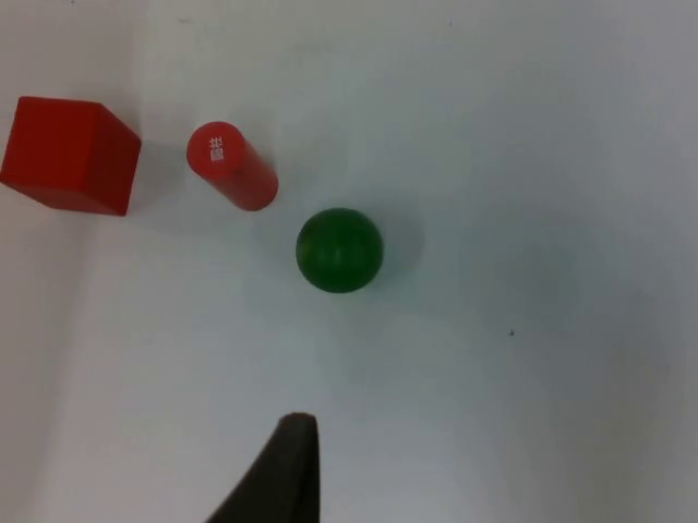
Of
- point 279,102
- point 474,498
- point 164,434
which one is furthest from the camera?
point 279,102

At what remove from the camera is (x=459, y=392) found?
1.098 ft

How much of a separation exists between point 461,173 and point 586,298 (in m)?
0.091

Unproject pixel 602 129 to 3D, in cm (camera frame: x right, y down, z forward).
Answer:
(13.4, -8.0, 35.2)

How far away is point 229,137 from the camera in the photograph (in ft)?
1.039

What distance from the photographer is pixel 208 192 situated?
14.85 inches

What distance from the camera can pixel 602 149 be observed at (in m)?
0.350

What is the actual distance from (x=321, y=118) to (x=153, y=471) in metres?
0.212

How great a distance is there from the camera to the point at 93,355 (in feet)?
1.204

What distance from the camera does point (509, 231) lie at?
1.141ft

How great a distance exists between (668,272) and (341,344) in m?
0.167

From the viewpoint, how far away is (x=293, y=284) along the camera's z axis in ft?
1.177

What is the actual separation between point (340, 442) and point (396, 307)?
7.5 cm

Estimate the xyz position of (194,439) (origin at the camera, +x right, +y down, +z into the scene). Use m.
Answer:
(-0.080, 0.083, 0.349)

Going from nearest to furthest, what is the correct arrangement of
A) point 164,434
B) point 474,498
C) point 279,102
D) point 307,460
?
point 307,460 < point 474,498 < point 164,434 < point 279,102

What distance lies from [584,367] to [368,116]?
0.177 meters

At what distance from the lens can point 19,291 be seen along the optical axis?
0.382 meters

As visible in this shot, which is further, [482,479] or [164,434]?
[164,434]

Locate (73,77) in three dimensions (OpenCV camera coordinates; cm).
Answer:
(-16.5, -12.3, 40.5)

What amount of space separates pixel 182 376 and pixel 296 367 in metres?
0.062

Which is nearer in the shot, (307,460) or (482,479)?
(307,460)

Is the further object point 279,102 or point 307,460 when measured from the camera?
point 279,102

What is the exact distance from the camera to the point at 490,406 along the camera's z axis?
33.1cm
